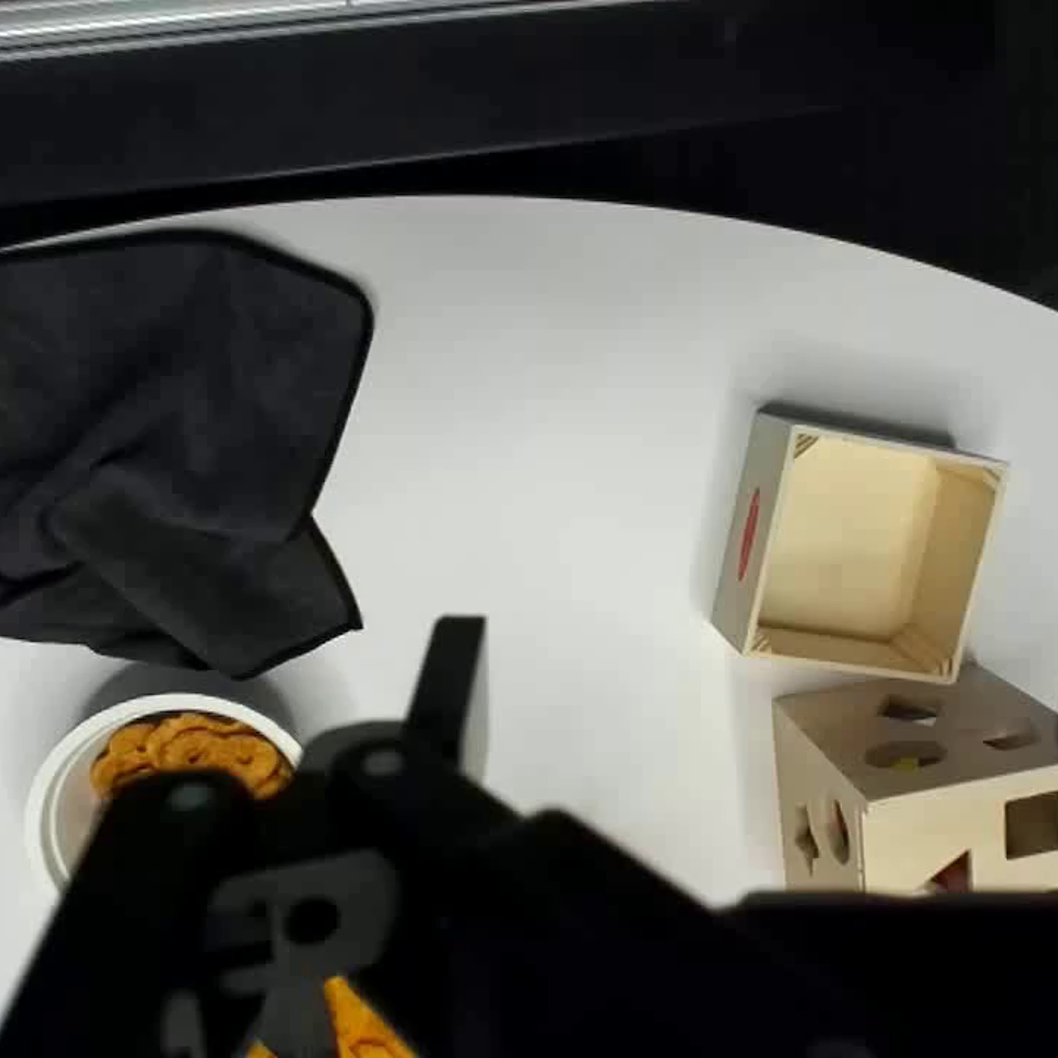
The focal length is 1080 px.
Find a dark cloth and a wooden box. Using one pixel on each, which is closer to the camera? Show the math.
Dark cloth: pixel (72, 398), depth ≈ 56.4 cm
Wooden box: pixel (863, 509), depth ≈ 65.3 cm
Compare the depths: 56.4 < 65.3
Answer: dark cloth
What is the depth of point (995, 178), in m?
1.389
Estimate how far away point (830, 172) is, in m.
1.355
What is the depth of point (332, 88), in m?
0.479
